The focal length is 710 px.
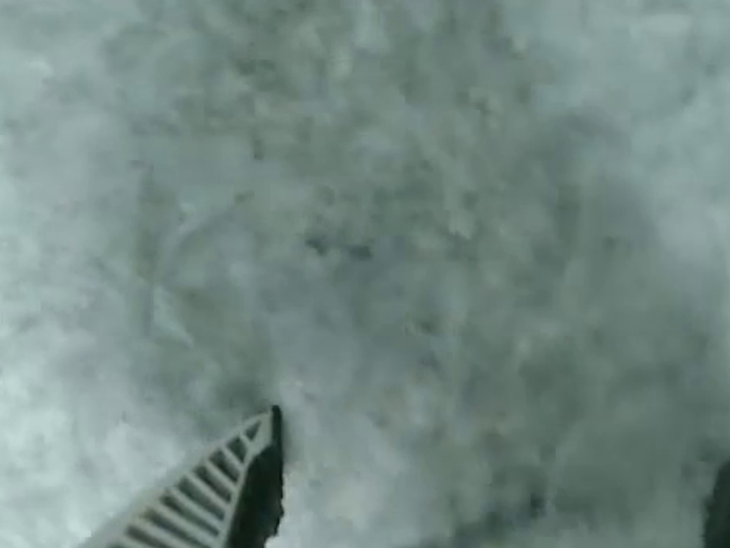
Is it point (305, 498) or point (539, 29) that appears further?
point (305, 498)

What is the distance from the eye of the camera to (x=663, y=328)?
0.368 feet

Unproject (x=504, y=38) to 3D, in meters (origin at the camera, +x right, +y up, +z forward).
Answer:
(0.019, 0.032, 0.100)

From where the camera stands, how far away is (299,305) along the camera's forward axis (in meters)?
0.111

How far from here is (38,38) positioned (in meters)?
0.101

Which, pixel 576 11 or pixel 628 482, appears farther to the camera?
pixel 628 482

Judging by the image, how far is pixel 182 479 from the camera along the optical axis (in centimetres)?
10.1

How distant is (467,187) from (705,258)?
3.8 centimetres

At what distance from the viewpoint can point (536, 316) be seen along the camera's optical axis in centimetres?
11.1

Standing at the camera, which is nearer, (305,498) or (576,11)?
(576,11)

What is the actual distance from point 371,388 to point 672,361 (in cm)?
4.8

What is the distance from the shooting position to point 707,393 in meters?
0.115

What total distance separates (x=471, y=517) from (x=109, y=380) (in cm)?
6.6

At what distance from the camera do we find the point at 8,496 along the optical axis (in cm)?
12.2

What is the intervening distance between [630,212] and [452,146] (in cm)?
2.8

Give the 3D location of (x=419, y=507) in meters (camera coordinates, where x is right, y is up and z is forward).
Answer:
(0.010, -0.041, 0.121)

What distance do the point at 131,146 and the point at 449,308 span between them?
2.11 inches

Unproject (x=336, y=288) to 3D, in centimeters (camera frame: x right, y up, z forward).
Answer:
(-0.4, -0.2, 11.0)

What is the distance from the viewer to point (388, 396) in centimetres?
11.5

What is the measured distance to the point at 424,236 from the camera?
0.353ft
